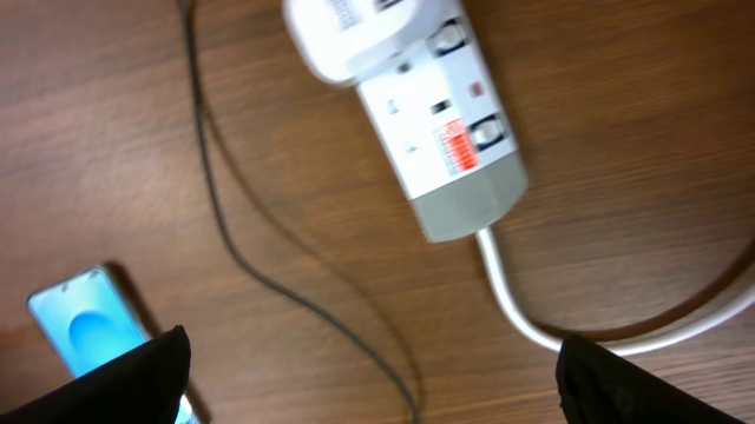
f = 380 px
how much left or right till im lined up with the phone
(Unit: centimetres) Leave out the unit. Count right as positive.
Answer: -20.1
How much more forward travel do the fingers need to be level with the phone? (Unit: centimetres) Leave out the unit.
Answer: 13.5
